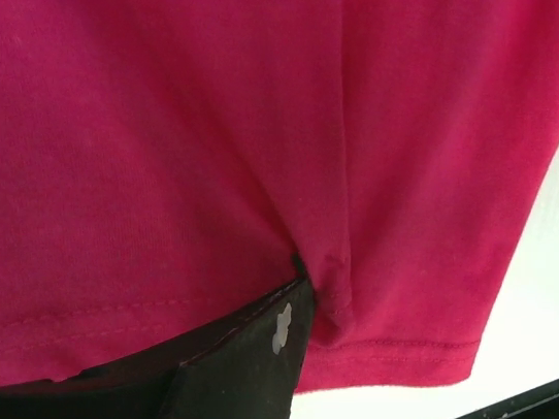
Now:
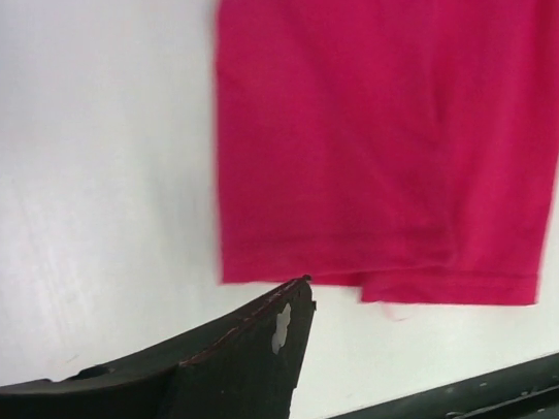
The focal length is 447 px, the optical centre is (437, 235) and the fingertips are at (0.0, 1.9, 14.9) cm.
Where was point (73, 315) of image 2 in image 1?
out of view
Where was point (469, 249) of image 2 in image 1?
[378, 310]
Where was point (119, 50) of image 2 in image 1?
out of view
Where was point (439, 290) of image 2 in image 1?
[327, 370]
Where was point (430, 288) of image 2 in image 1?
[312, 368]
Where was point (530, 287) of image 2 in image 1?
[465, 360]
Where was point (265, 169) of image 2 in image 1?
out of view
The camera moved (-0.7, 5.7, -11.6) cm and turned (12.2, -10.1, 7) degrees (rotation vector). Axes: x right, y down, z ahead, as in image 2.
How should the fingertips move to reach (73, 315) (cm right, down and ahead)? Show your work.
Same point in image 1: out of view, so can't triangulate
Depth ≈ 21.2 cm
Right of the camera ≈ -17.5 cm
Down from the camera ≈ 3.8 cm
Offset = (right, down, depth) − fingertips = (-17.5, 3.8, 21.2) − (0.0, 1.9, 14.9) = (-17.5, 1.9, 6.3) cm
Would closing now pinch that exact spot? no
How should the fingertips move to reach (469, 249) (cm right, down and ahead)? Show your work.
Same point in image 1: (378, 310)
Lens distortion: small
Corrected for the turn = (378, 310) rotated by (-12.2, 10.1, -7) degrees = (472, 415)
Parallax in y = 415 − 249 = 166 px
Pixels from centre = 415 − 235 = 180 px
Depth = (focal length × move down − pixels from centre × move ahead) ÷ parallax = (447 × 5.7 − 180 × (-11.6)) ÷ 166 = (2547.9 − (-2088)) ÷ 166 = 4635.9 ÷ 166 = 27.9 cm
Right of the camera = (x − centre x) × depth ÷ focal length = (469 − 437) × 27.9 ÷ 447 = 2.0 cm
Down from the camera = (y − centre y) × depth ÷ focal length = (249 − 235) × 27.9 ÷ 447 = 0.9 cm
Offset = (right, down, depth) − fingertips = (2.0, 0.9, 27.9) − (0.0, 1.9, 14.9) = (2.0, -1.0, 13.0) cm
Would closing now pinch that exact spot? no
